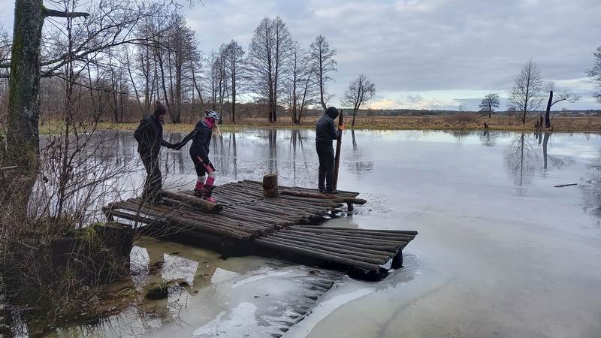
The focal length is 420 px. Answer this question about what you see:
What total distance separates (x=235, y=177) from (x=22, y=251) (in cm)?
846

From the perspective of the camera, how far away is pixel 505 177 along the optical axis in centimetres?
1270

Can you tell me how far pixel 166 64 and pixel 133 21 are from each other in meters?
38.4

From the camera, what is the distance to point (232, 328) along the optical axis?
12.7ft

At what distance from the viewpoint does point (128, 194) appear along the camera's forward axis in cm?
864

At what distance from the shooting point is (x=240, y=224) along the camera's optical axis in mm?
6492

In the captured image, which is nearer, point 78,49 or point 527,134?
point 78,49

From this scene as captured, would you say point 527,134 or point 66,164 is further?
point 527,134

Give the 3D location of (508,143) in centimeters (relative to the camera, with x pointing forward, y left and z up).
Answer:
(2545, -1265, 153)

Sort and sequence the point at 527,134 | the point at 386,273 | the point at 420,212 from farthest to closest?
1. the point at 527,134
2. the point at 420,212
3. the point at 386,273

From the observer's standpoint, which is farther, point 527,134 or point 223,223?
point 527,134

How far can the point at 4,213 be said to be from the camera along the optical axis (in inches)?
156

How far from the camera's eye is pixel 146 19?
296 inches

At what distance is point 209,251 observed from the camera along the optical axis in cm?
620

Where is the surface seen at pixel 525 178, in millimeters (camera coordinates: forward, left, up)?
(12633, -6775, -283)

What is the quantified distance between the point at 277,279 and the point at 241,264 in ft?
2.51

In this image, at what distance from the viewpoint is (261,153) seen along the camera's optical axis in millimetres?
18953

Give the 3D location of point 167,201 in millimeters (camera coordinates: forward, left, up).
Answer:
(7375, 2331, -574)

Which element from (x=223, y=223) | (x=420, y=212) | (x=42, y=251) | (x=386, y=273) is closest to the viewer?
(x=42, y=251)

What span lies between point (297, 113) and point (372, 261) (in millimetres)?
47594

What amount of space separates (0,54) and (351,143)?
68.6 feet

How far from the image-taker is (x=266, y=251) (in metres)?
6.08

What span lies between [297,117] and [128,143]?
32.0 meters
